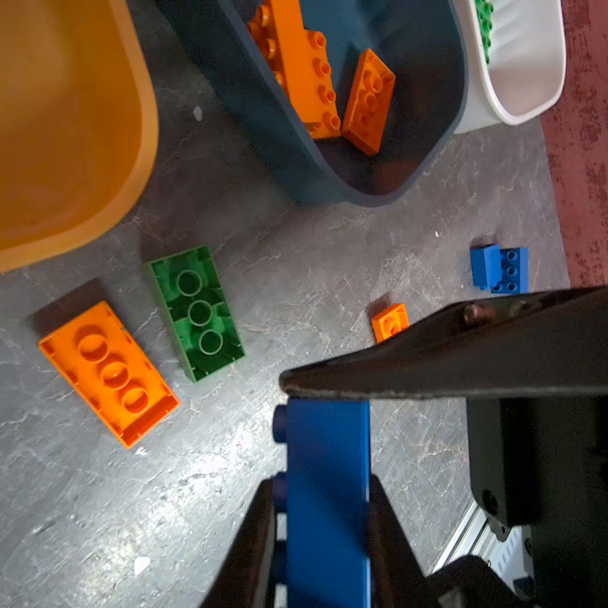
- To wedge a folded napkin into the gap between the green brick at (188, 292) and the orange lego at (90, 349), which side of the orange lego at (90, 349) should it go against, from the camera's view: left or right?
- right
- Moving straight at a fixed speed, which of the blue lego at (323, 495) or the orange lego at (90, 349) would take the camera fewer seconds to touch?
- the blue lego
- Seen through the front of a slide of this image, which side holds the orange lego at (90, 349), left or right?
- left
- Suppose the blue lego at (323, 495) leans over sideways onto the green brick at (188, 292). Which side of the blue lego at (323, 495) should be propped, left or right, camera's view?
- left
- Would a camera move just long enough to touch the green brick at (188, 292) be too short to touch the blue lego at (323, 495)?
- no
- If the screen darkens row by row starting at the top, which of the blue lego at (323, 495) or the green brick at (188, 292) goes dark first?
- the green brick
